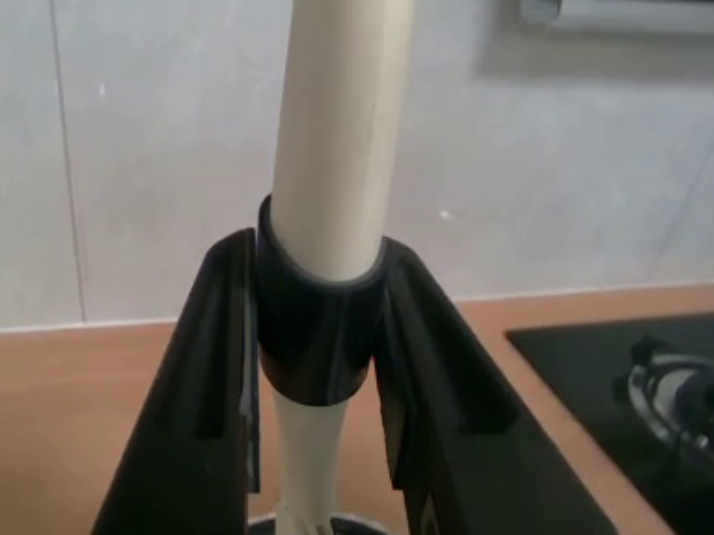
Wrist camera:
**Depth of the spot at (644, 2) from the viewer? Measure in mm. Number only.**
639

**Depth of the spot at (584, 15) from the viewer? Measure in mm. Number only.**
619

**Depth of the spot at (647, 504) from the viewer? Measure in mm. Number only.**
621

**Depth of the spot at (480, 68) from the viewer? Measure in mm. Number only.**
708

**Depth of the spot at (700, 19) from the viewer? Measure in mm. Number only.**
666

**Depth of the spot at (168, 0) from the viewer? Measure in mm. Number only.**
545

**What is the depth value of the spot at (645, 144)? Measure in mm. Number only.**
869

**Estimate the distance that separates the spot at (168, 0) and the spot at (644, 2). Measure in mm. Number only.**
458

